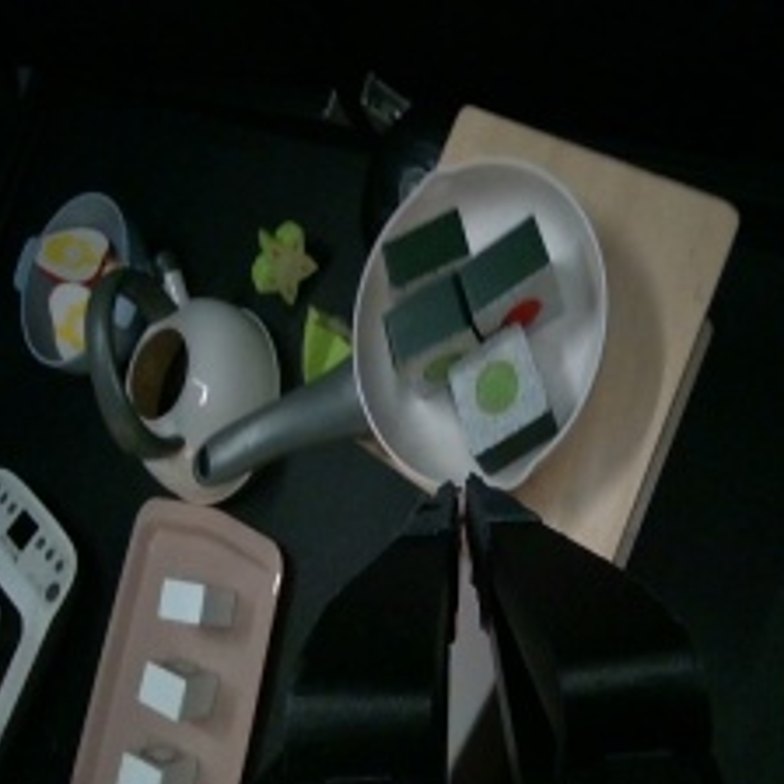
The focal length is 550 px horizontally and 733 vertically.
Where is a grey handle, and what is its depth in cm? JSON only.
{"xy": [288, 418], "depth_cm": 26.7}
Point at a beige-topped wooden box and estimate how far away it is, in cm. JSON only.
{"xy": [673, 260], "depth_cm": 25.2}
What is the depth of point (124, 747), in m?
0.441
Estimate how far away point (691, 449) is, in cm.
34.1
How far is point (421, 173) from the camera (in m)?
0.384
